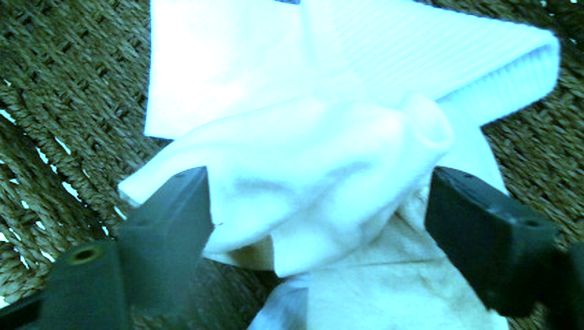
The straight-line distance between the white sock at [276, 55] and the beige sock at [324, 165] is 7.8 cm.
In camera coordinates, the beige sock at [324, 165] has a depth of 9.7 cm.
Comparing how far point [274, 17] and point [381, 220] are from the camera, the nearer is point [381, 220].
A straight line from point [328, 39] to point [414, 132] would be 7.2 cm long.
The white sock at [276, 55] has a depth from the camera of 15.0 cm.
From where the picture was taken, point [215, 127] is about 12.3 cm away.
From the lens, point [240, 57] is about 14.9 cm away.
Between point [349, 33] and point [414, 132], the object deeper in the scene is point [349, 33].
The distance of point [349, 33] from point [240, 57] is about 5.4 cm.
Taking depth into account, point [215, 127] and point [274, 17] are 6.9 cm apart.
